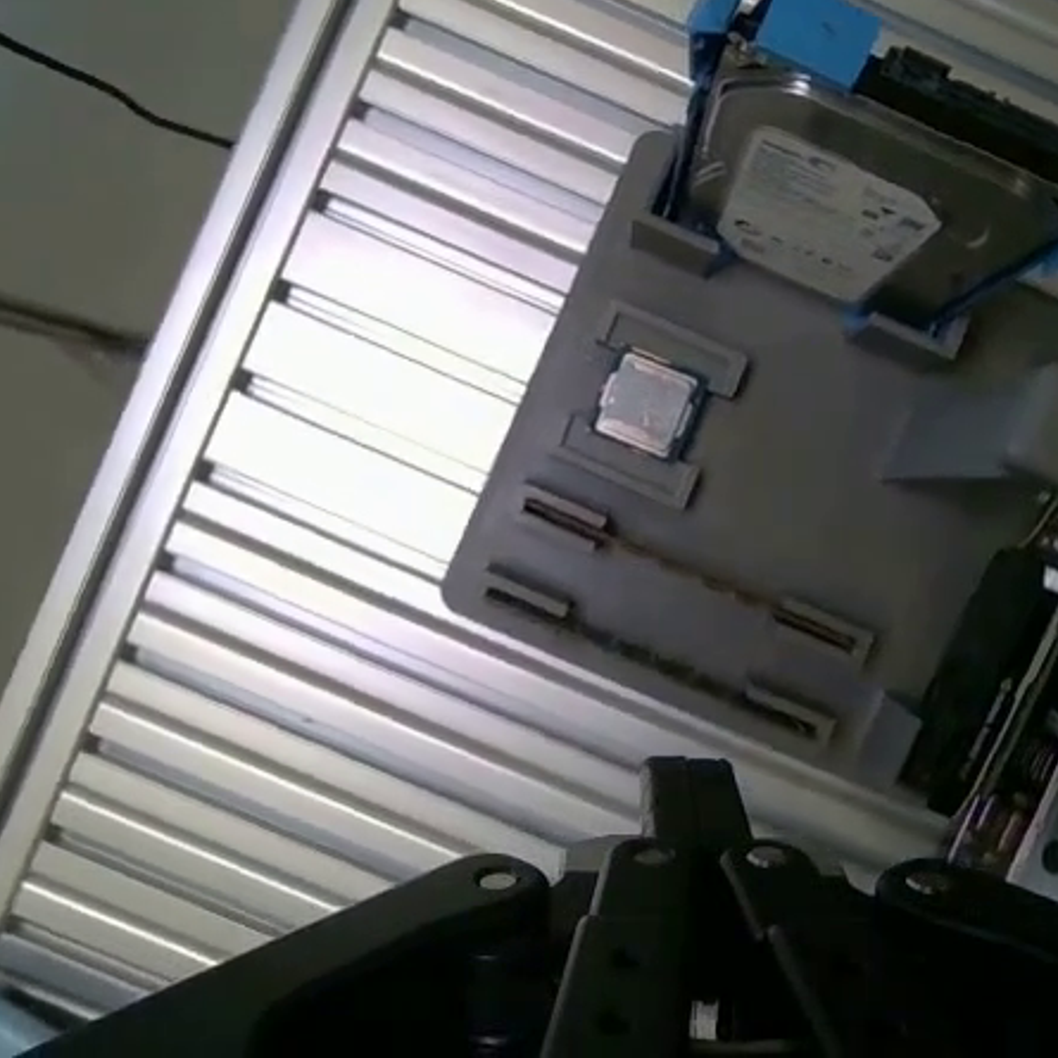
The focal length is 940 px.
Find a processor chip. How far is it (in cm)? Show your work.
Pixel: (650, 402)
Opposite edges: (605, 389), (690, 420)
Apparent span = sqrt((690 - 605)^2 + (420 - 389)^2) = 90 px
Actual span ≈ 3.4 cm
Distance = focal length * actual span / apparent span = 940 * 3.4 / 90 = 35.5 cm
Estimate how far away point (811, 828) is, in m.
0.379
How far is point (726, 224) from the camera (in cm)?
33.1
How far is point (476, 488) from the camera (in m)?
0.375
